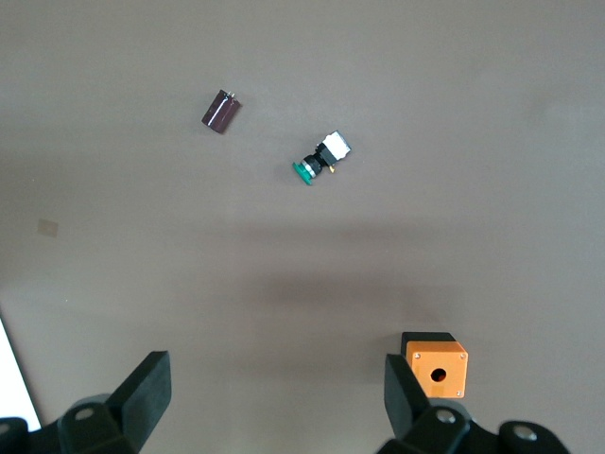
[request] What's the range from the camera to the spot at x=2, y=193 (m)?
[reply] Roughly 0.537 m
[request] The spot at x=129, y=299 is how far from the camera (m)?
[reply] Roughly 0.564 m
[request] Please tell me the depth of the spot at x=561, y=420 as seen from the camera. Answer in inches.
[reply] Roughly 23.3 in
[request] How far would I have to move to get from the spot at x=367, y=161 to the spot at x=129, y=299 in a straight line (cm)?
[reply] Roughly 41.7 cm
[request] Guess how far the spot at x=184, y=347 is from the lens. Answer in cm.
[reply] Roughly 57.8 cm
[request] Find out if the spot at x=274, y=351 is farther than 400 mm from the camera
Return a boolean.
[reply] True
